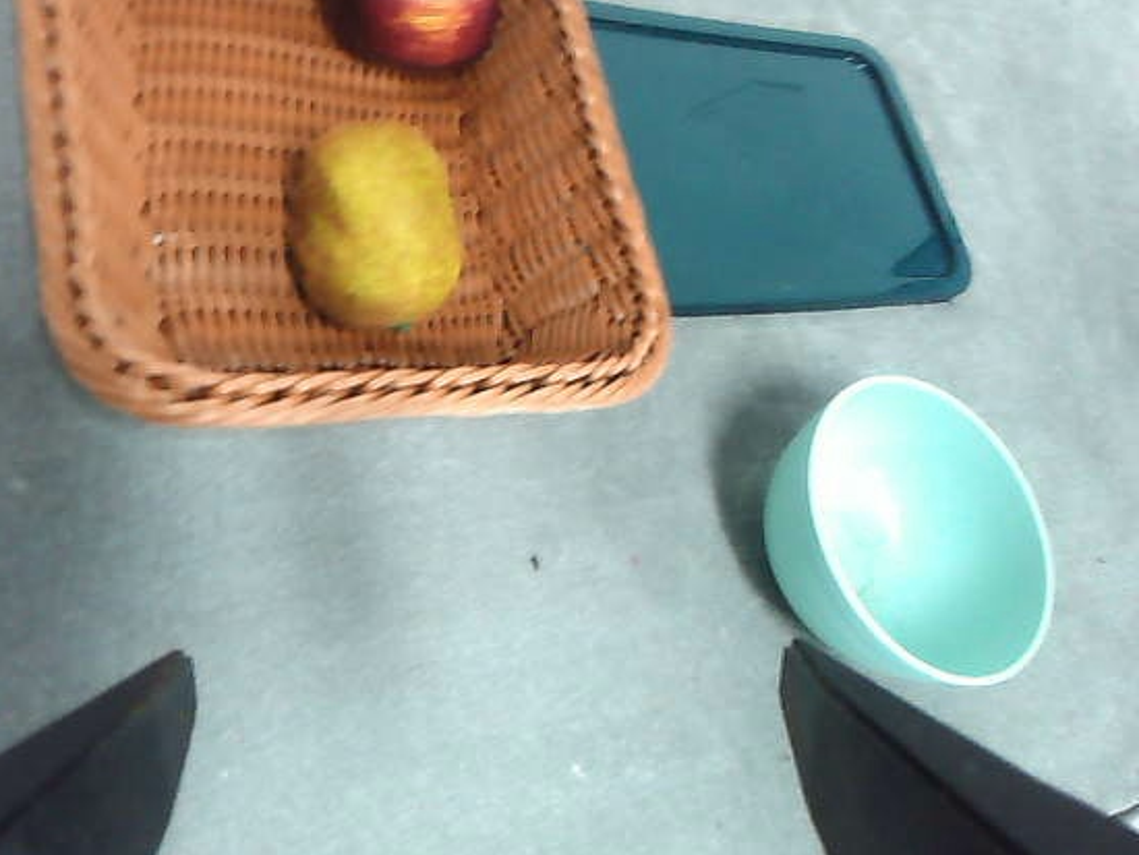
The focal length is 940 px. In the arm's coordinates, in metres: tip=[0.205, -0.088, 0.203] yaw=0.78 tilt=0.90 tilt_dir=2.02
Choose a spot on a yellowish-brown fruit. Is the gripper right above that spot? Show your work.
Yellowish-brown fruit: pixel (377, 243)
Going straight down, the gripper lands at: (258, 815)
Offset right in the image ≈ 0.008 m
Offset up in the image ≈ 0.163 m
Image right, in the arm's axes = (cos(yaw), sin(yaw)) = (cos(0.78), sin(0.78)) = (0.711, 0.703)
Image up, in the arm's axes = (-sin(yaw), cos(yaw)) = (-0.703, 0.711)
Move = offset right × image right + offset up × image up = 0.008 × (0.711, 0.703) + 0.163 × (-0.703, 0.711) = (-0.109, 0.122) m
Target = tip + move = (0.205, -0.088) + (-0.109, 0.122) = (0.096, 0.034) m
Length of the move = √((-0.109)² + 0.122²) = 0.164 m
Lined up (within 0.02 m)? 0.164 ≥ 0.02, so no
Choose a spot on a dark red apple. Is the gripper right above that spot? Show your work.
Dark red apple: pixel (419, 9)
Going straight down, the gripper lands at: (258, 815)
Offset right in the image ≈ 0.016 m
Offset up in the image ≈ 0.267 m
Image right, in the arm's axes = (cos(yaw), sin(yaw)) = (cos(0.78), sin(0.78)) = (0.711, 0.703)
Image up, in the arm's axes = (-sin(yaw), cos(yaw)) = (-0.703, 0.711)
Move = offset right × image right + offset up × image up = 0.016 × (0.711, 0.703) + 0.267 × (-0.703, 0.711) = (-0.176, 0.201) m
Target = tip + move = (0.205, -0.088) + (-0.176, 0.201) = (0.029, 0.113) m
Length of the move = √((-0.176)² + 0.201²) = 0.267 m
Lined up (within 0.02 m)? 0.267 ≥ 0.02, so no
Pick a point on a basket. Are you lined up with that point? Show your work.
Basket: pixel (183, 67)
Going straight down, the gripper lands at: (258, 815)
Offset right in the image ≈ -0.059 m
Offset up in the image ≈ 0.251 m
Image right, in the arm's axes = (cos(yaw), sin(yaw)) = (cos(0.78), sin(0.78)) = (0.711, 0.703)
Image up, in the arm's axes = (-sin(yaw), cos(yaw)) = (-0.703, 0.711)
Move = offset right × image right + offset up × image up = -0.059 × (0.711, 0.703) + 0.251 × (-0.703, 0.711) = (-0.218, 0.137) m
Target = tip + move = (0.205, -0.088) + (-0.218, 0.137) = (-0.013, 0.049) m
Length of the move = √((-0.218)² + 0.137²) = 0.257 m
Lined up (within 0.02 m)? 0.257 ≥ 0.02, so no
